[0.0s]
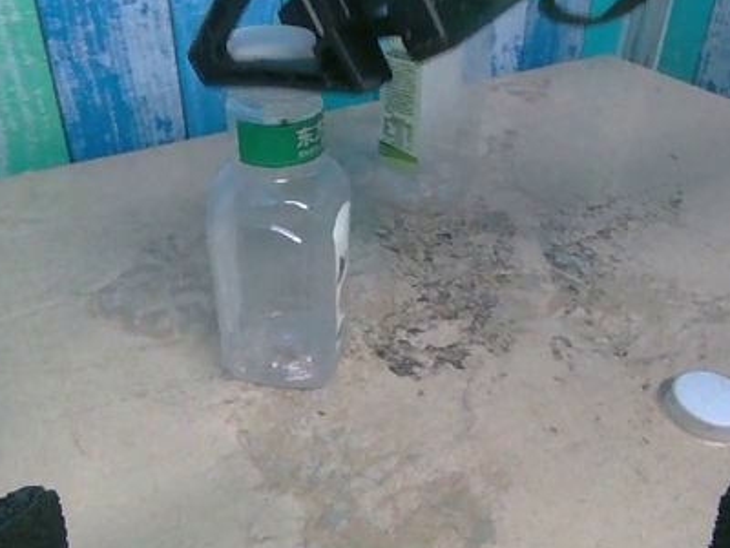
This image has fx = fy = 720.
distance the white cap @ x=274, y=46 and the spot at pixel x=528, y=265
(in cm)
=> about 23.9 cm
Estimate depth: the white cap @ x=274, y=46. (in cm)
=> about 26.8 cm
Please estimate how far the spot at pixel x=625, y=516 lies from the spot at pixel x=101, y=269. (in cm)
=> about 31.6 cm
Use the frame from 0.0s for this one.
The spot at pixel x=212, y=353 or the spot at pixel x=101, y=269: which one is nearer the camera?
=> the spot at pixel x=212, y=353
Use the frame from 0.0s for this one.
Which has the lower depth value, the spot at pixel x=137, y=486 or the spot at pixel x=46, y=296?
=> the spot at pixel x=137, y=486
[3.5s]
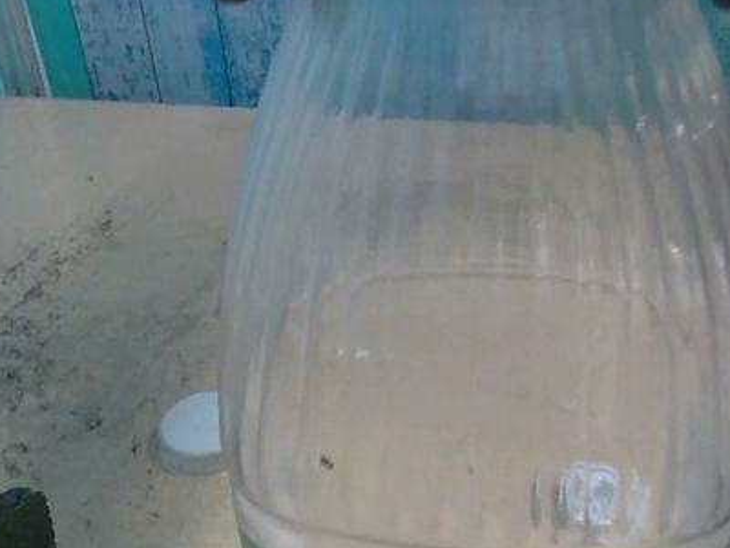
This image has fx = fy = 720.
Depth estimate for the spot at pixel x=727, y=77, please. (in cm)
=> about 61.5 cm
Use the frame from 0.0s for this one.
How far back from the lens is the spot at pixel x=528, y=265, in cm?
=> about 44.7 cm
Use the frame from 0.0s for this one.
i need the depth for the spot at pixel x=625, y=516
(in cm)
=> about 29.1 cm
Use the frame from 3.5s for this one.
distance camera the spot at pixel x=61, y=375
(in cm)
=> about 33.6 cm
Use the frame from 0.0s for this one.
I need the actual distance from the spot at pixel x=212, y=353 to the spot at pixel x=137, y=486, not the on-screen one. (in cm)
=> about 8.8 cm
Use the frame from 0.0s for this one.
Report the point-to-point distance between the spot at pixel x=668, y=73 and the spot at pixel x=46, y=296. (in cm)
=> about 74.1 cm
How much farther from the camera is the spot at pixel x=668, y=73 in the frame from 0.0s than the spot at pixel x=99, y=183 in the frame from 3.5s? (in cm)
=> 31.2 cm
